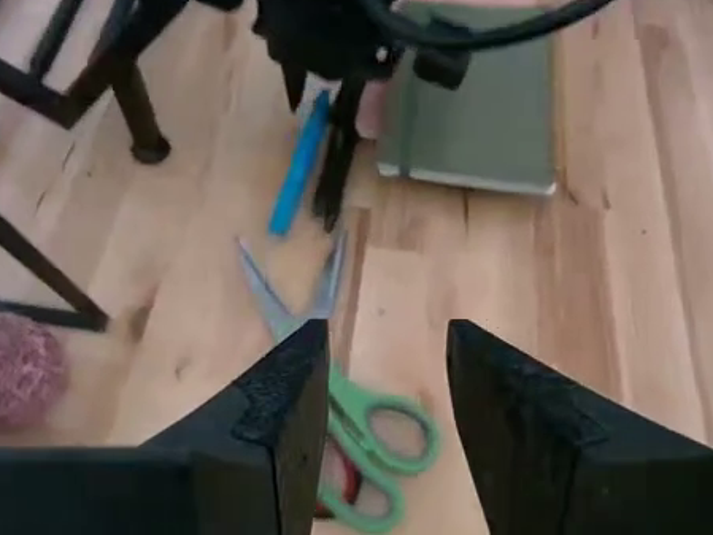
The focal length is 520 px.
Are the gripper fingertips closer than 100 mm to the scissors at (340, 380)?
No

